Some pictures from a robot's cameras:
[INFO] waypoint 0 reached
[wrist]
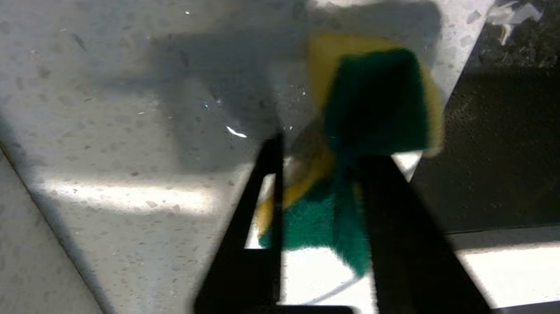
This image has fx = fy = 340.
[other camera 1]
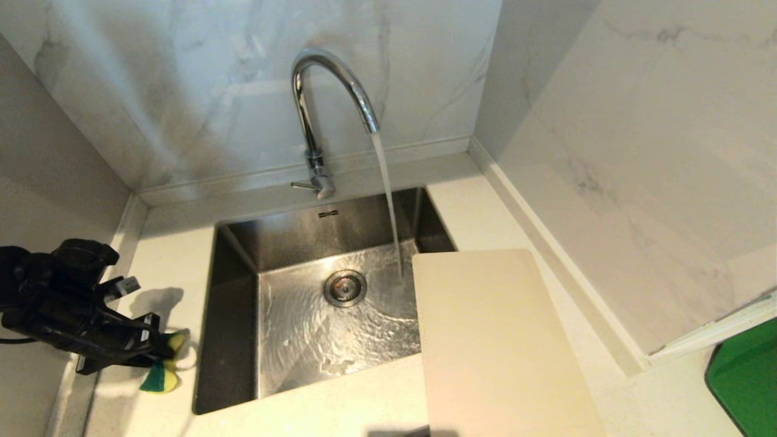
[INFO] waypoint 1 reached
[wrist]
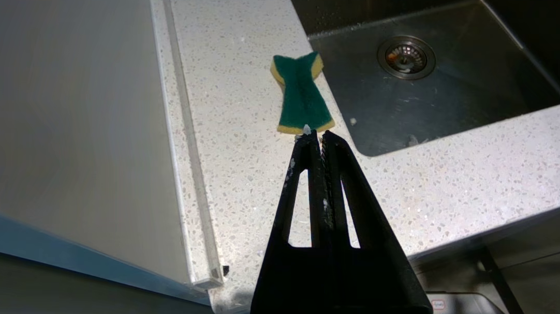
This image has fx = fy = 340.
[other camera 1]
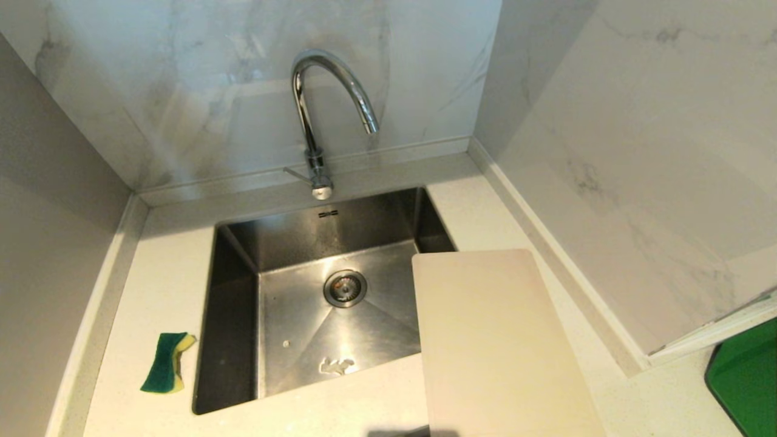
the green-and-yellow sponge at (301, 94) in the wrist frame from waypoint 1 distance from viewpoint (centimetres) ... 32.2
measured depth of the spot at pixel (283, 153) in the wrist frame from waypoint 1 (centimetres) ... 31.8
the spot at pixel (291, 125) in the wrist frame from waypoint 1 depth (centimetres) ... 31.3
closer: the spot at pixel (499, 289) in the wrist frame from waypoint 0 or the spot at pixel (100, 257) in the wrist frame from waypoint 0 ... spot at pixel (100, 257) in the wrist frame from waypoint 0
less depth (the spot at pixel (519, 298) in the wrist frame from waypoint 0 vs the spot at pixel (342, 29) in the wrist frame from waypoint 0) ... spot at pixel (342, 29) in the wrist frame from waypoint 0
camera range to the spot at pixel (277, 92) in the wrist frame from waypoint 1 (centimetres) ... 34.7
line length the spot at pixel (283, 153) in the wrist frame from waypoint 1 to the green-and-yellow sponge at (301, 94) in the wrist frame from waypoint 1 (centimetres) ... 5.8
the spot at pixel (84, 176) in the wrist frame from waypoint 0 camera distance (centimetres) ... 13.2
